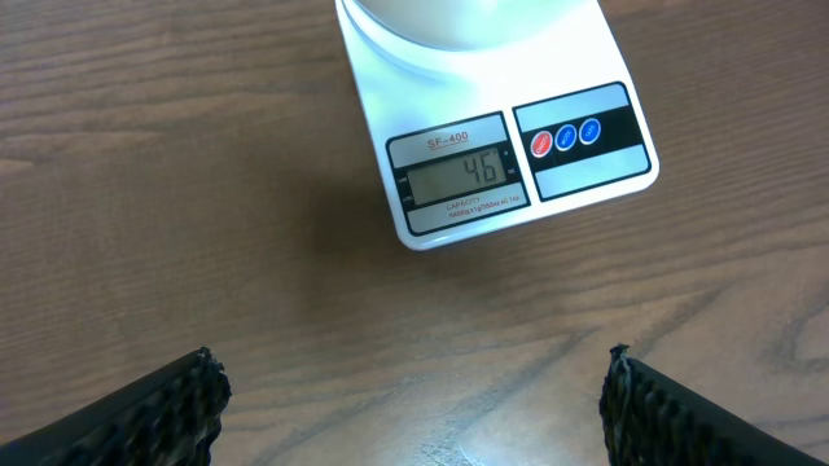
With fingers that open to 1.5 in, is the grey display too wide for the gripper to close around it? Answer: no
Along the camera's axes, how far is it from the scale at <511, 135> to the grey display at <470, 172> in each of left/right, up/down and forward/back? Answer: left 0.9 in, then down 0.8 in, then back 0.1 in
